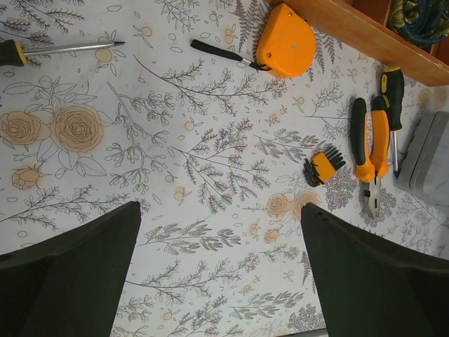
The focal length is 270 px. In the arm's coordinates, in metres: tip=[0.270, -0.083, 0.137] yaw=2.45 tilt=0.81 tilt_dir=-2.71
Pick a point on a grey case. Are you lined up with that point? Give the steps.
Grey case: at (424, 170)
Where the gripper would land if it went straight down: (167, 171)
Error right in the picture ~ 0.340 m
Error up in the picture ~ -0.014 m
Picture right, in the arm's axes = (cos(yaw), sin(yaw)) = (cos(2.45), sin(2.45)) = (-0.770, 0.638)
Picture up, in the arm's axes = (-sin(yaw), cos(yaw)) = (-0.638, -0.770)
Move = error right * picture right + error up * picture up = 0.340 * (-0.770, 0.638) + (-0.014) * (-0.638, -0.770) = (-0.253, 0.228) m
Goal = tip + move = (0.270, -0.083) + (-0.253, 0.228) = (0.017, 0.145) m
Length of the move = sqrt((-0.253)**2 + 0.228**2) = 0.341 m
Lined up (within 0.02 m)? 0.341 >= 0.02, so no
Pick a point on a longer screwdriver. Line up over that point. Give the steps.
Longer screwdriver: at (391, 87)
Where the gripper would land if it went straight down: (167, 171)
Error right in the picture ~ 0.285 m
Error up in the picture ~ 0.093 m
Picture right, in the arm's axes = (cos(yaw), sin(yaw)) = (cos(2.45), sin(2.45)) = (-0.770, 0.638)
Picture up, in the arm's axes = (-sin(yaw), cos(yaw)) = (-0.638, -0.770)
Move = error right * picture right + error up * picture up = 0.285 * (-0.770, 0.638) + 0.093 * (-0.638, -0.770) = (-0.279, 0.110) m
Goal = tip + move = (0.270, -0.083) + (-0.279, 0.110) = (-0.009, 0.027) m
Length of the move = sqrt((-0.279)**2 + 0.110**2) = 0.300 m
Lined up before moving (within 0.02 m)? 0.300 >= 0.02, so no
